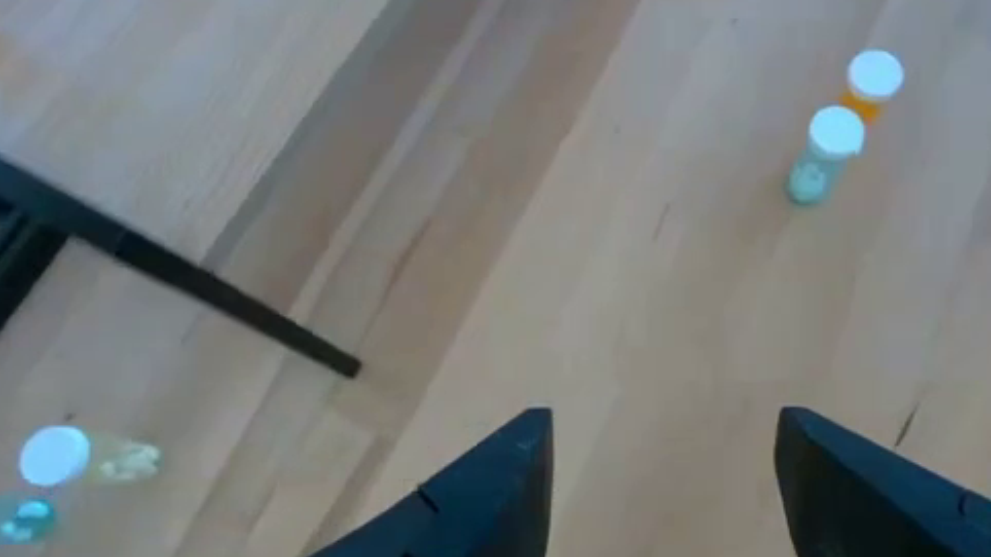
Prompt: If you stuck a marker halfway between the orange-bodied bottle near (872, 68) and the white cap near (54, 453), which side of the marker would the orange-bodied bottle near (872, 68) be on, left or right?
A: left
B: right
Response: B

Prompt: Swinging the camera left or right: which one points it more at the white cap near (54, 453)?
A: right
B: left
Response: B

